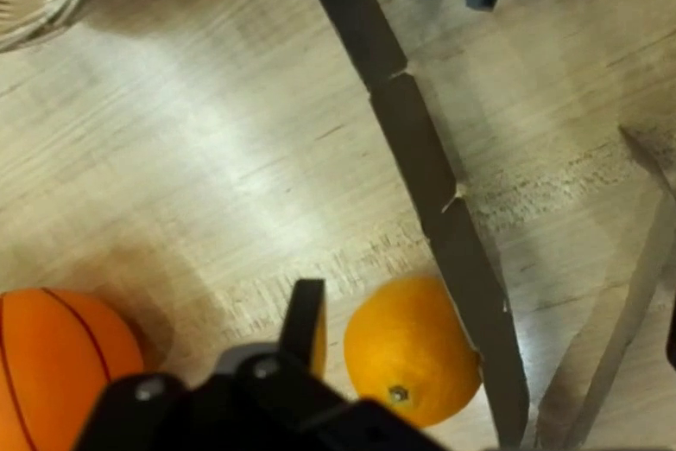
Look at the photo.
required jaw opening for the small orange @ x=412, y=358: 2 in.
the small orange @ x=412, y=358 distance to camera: 9 in.
